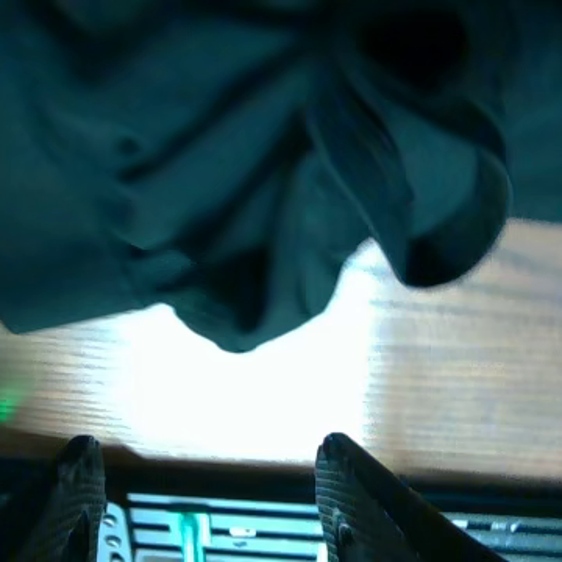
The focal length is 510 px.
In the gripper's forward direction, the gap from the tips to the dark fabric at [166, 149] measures 12.4 centimetres.
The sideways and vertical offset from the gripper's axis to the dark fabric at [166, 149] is 1.6 centimetres left and 3.3 centimetres up.
